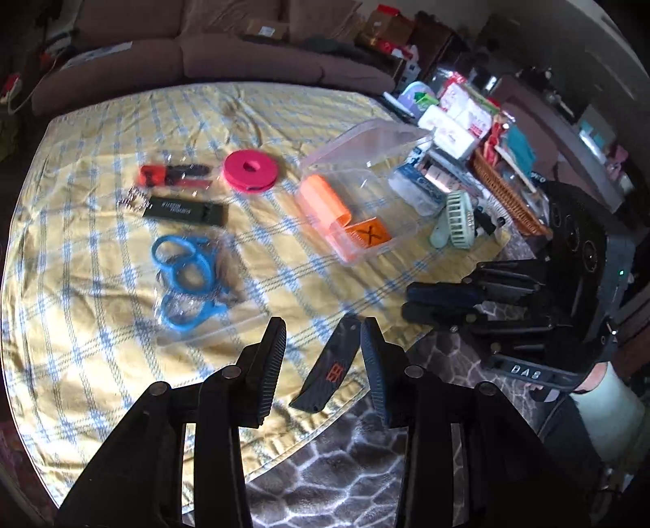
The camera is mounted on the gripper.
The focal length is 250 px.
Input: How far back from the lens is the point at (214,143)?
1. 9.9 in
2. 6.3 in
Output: 1
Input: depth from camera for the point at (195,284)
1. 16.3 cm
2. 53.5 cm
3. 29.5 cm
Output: 1
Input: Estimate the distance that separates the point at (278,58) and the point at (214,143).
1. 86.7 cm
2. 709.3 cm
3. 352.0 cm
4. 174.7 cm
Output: 1
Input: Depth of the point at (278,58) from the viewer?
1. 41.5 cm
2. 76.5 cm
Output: 2
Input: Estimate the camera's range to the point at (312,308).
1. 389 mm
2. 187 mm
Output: 2
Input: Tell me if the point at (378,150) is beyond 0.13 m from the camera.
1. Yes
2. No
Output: 1
